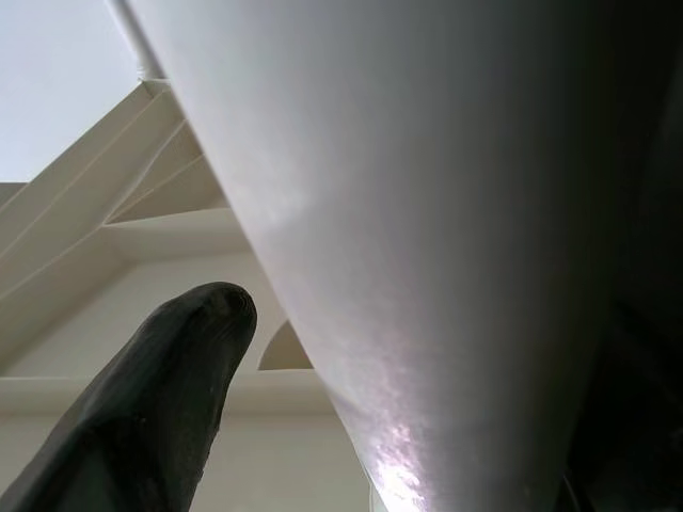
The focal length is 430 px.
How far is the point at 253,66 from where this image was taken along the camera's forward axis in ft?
0.18

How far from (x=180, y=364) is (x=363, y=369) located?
0.091 ft

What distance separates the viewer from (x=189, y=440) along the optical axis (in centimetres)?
6.5

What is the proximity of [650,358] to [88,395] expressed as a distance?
0.08 m

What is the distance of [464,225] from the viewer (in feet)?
0.18

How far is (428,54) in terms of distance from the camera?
4.6 centimetres

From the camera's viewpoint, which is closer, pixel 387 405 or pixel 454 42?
pixel 454 42

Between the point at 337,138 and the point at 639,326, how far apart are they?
57 mm

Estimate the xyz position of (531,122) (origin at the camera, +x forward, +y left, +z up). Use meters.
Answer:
(0.049, -0.022, 0.015)

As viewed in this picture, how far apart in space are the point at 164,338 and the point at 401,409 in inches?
1.49

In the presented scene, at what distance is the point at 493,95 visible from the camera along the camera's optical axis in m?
0.05

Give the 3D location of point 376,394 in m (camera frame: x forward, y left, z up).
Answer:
(0.066, -0.006, -0.022)

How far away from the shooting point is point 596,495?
0.216 feet

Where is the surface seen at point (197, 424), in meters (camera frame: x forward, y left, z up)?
(0.068, 0.022, -0.027)

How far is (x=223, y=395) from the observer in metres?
0.08

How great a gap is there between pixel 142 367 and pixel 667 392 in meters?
0.07

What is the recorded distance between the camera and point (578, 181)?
0.06 m

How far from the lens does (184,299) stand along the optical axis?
3.08 inches

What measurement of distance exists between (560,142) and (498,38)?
0.01 metres
